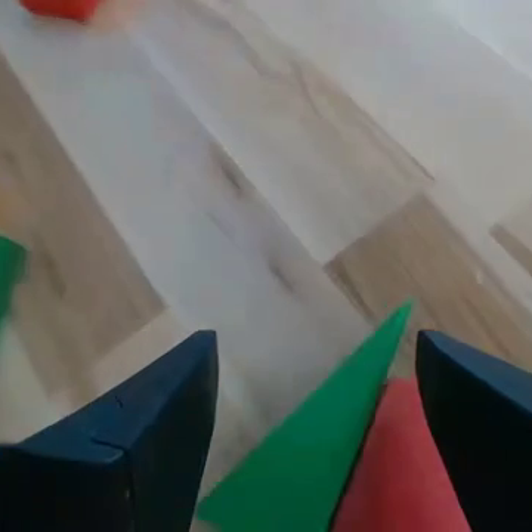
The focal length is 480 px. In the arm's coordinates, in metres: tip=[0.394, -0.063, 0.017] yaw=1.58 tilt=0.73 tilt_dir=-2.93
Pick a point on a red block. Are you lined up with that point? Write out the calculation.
Red block: at (402, 458)
Going straight down, the gripper lands at: (332, 365)
Error right in the picture ≈ 0.017 m
Error up in the picture ≈ -0.023 m
Picture right, in the arm's axes = (cos(yaw), sin(yaw)) = (cos(1.58), sin(1.58)) = (-0.009, 1.000)
Picture up, in the arm's axes = (-sin(yaw), cos(yaw)) = (-1.000, -0.009)
Move = error right · picture right + error up · picture up = 0.017 · (-0.009, 1.000) + (-0.023) · (-1.000, -0.009) = (0.023, 0.017) m
New position = tip + move = (0.394, -0.063) + (0.023, 0.017) = (0.417, -0.046) m
Distance to move = √(0.023² + 0.017²) = 0.029 m
Lined up (within 0.02 m)? 0.029 ≥ 0.02, so no
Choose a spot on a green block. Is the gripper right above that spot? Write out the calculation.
Green block: at (306, 436)
Going straight down, the gripper lands at: (332, 365)
Error right in the picture ≈ -0.004 m
Error up in the picture ≈ -0.019 m
Picture right, in the arm's axes = (cos(yaw), sin(yaw)) = (cos(1.58), sin(1.58)) = (-0.009, 1.000)
Picture up, in the arm's axes = (-sin(yaw), cos(yaw)) = (-1.000, -0.009)
Move = error right · picture right + error up · picture up = -0.004 · (-0.009, 1.000) + (-0.019) · (-1.000, -0.009) = (0.019, -0.004) m
New position = tip + move = (0.394, -0.063) + (0.019, -0.004) = (0.413, -0.067) m
Distance to move = √(0.019² + (-0.004)²) = 0.019 m
Lined up (within 0.02 m)? 0.019 < 0.02, so yes
